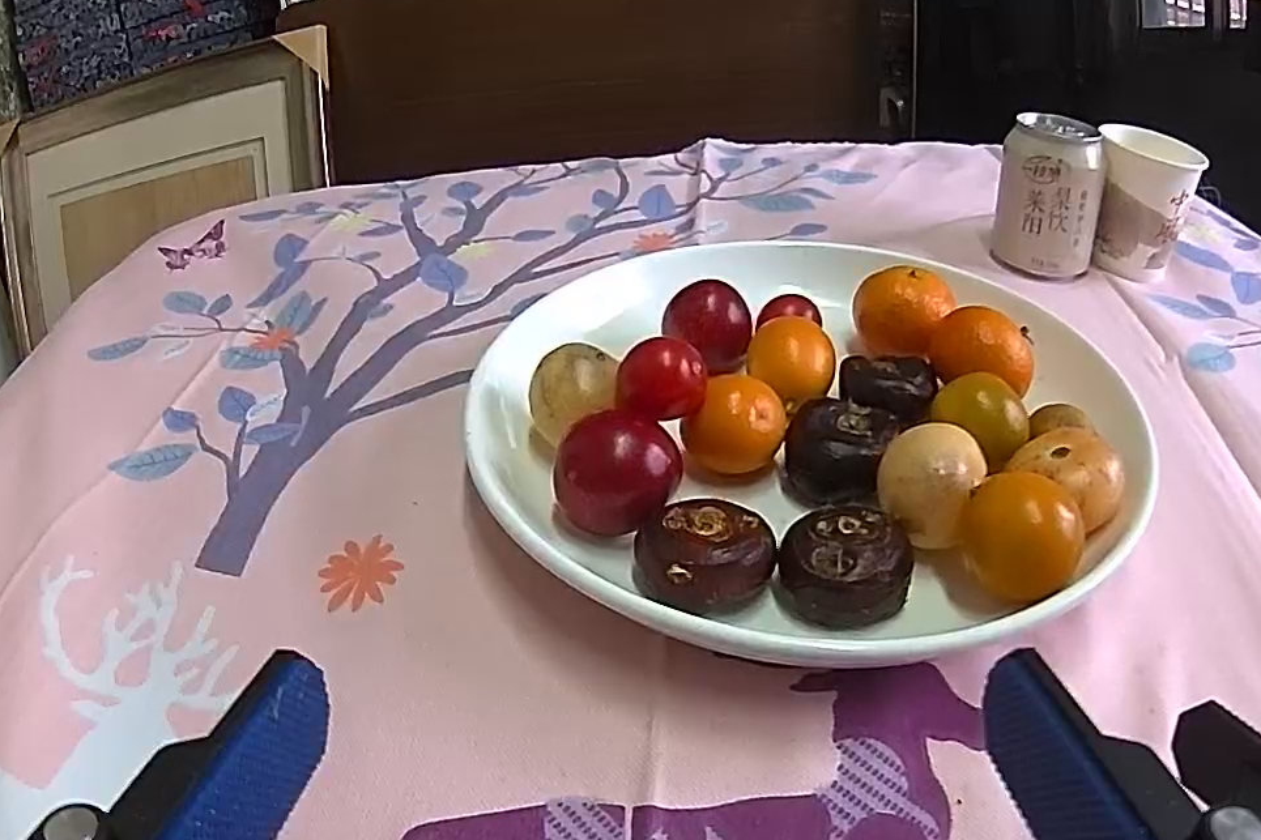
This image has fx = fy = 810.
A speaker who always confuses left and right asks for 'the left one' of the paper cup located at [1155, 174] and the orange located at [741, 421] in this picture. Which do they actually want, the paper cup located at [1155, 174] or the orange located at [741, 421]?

the paper cup

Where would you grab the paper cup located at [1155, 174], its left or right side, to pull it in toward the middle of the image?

left

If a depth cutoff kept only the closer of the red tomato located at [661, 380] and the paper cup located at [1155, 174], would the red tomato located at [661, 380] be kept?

yes

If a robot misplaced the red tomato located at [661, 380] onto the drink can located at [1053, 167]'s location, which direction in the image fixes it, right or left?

left

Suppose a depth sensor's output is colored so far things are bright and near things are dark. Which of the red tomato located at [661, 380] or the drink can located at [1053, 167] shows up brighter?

the drink can

